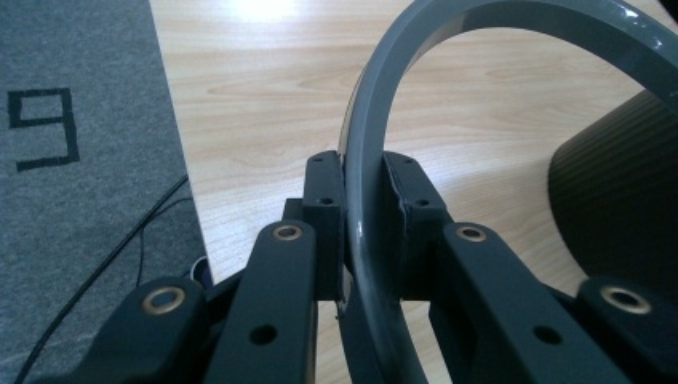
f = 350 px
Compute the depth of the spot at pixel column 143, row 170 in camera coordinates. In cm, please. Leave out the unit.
85.2

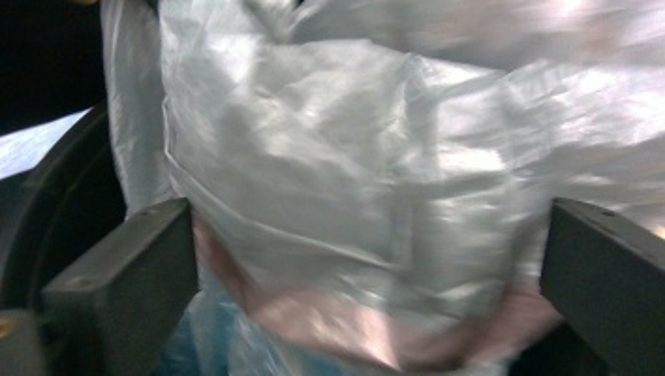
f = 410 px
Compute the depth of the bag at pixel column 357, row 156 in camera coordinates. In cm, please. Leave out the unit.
9.8

